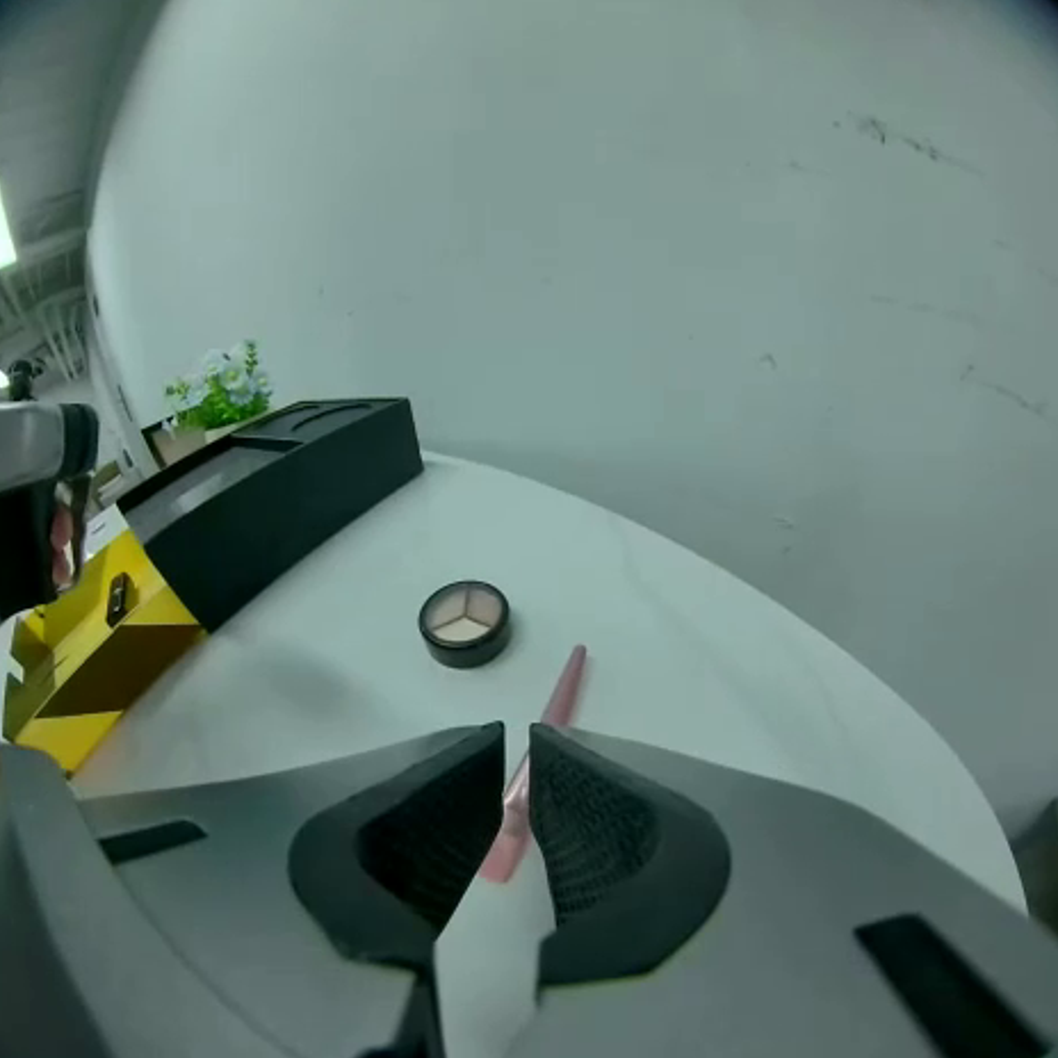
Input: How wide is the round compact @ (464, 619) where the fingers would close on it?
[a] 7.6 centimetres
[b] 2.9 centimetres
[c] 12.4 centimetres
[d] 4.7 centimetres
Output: [d] 4.7 centimetres
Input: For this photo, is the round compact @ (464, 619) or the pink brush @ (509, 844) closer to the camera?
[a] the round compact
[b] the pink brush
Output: [b] the pink brush
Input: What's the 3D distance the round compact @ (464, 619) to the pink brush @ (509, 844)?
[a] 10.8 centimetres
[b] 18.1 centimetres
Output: [a] 10.8 centimetres
